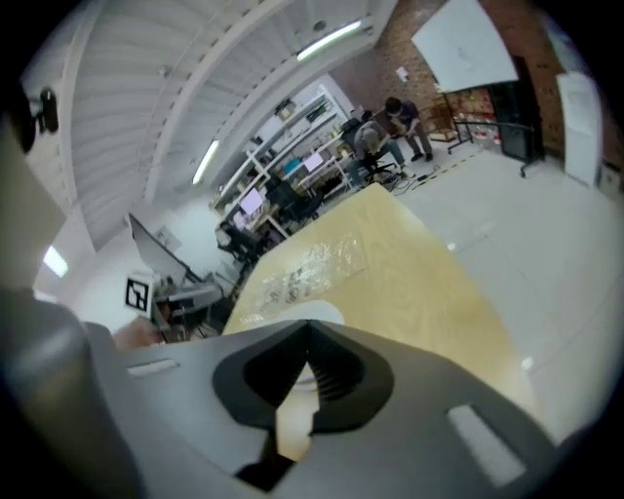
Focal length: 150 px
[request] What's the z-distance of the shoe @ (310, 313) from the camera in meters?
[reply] 0.22 m.
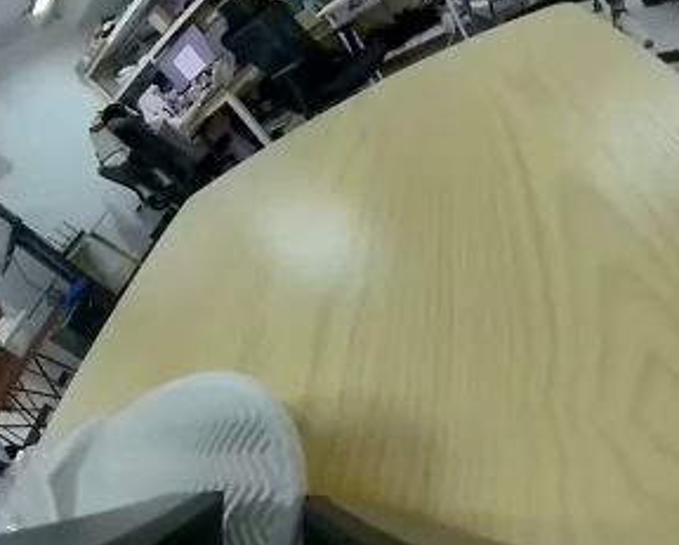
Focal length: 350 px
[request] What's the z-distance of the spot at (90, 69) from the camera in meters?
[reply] 2.93 m.
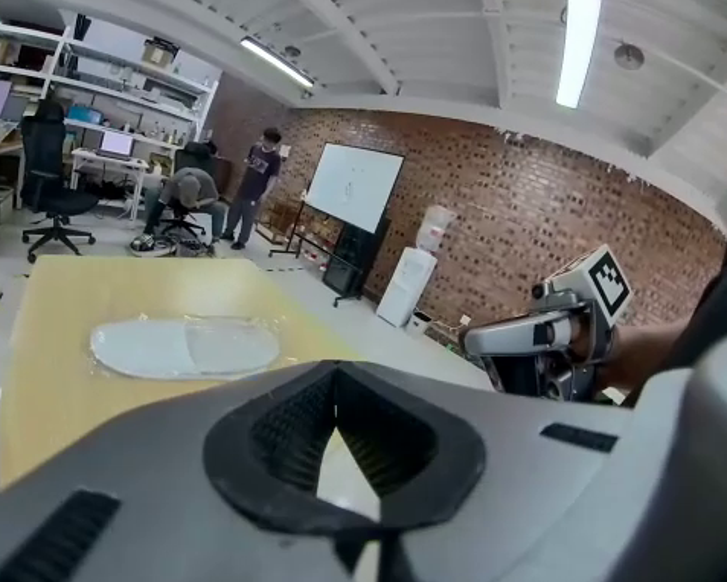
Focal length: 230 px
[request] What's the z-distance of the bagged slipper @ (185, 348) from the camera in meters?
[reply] 0.29 m.
